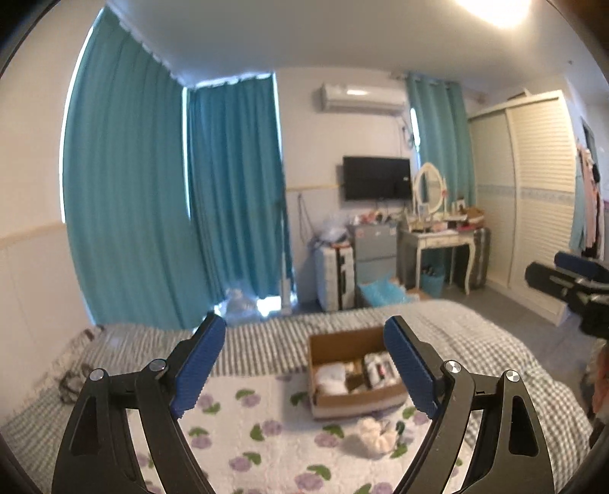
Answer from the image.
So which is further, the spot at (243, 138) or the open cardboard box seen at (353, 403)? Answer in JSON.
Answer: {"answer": "spot at (243, 138)"}
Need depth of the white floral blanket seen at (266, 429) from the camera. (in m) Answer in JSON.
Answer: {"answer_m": 0.396}
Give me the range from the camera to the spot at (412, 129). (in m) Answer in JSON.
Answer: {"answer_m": 2.058}
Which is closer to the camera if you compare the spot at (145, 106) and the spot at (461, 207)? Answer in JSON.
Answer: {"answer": "spot at (145, 106)"}
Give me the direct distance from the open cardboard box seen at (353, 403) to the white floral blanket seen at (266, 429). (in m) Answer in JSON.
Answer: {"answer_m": 0.201}
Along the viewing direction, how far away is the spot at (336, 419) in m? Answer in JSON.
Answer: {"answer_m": 0.408}
